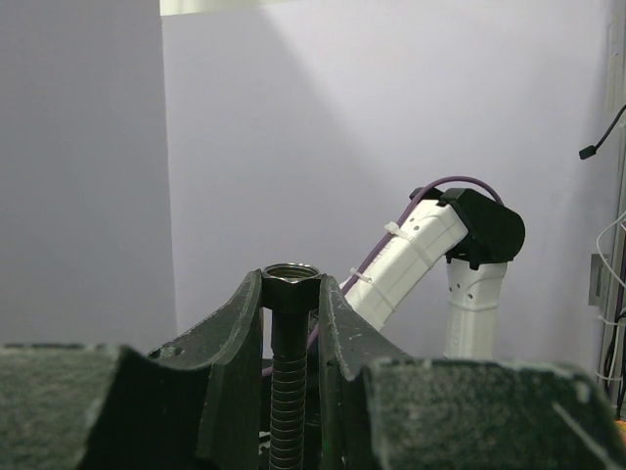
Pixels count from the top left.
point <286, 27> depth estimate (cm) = 87
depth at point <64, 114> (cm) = 74
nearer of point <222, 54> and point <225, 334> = point <225, 334>
